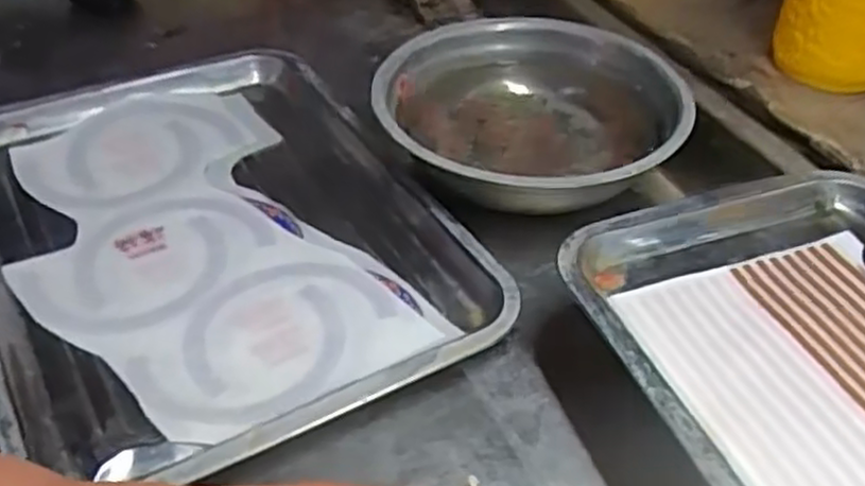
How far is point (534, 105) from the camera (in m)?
0.494
